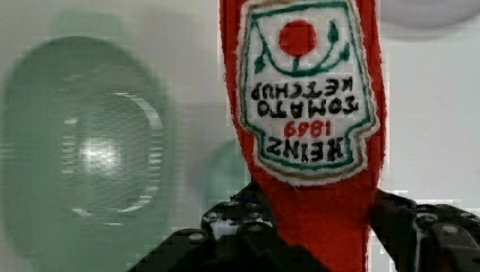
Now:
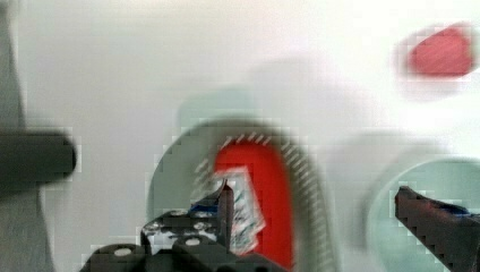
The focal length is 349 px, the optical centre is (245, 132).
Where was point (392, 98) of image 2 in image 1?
out of view
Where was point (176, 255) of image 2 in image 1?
on the gripper
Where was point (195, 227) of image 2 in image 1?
on the gripper
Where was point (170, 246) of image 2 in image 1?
on the gripper
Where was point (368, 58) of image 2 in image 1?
out of view
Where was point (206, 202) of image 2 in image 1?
on the gripper
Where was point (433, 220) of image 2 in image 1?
on the gripper
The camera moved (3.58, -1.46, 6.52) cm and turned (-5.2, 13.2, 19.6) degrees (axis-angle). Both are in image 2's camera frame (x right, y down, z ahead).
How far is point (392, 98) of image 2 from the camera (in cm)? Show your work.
Match in image 1: out of view, so can't triangulate
Depth by eye ≈ 36.8 cm
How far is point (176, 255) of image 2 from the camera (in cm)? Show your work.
Match in image 1: it moves with the camera, so can't triangulate
Depth by eye ≈ 9.9 cm
